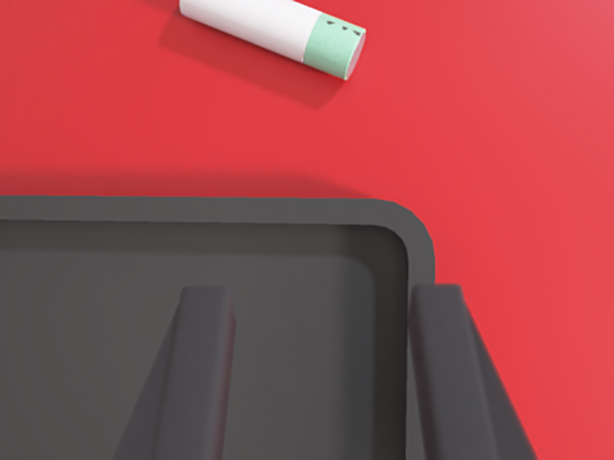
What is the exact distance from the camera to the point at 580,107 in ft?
0.60

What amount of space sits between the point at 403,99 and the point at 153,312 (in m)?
0.09

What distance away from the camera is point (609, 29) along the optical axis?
0.18 metres

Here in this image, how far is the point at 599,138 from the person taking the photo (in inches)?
7.20

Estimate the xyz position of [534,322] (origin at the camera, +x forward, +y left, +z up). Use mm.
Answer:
(184, -62, -25)

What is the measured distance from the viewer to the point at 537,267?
0.18 meters

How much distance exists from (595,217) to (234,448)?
11.9 cm

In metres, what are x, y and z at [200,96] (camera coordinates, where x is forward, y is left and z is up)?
(0.194, 0.031, 0.039)

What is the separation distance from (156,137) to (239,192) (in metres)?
0.03

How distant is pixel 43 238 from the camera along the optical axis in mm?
195

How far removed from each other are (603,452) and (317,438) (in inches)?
3.06

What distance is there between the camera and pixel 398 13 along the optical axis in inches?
7.42

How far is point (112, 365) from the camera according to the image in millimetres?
193

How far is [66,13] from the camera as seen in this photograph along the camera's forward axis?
0.650 ft
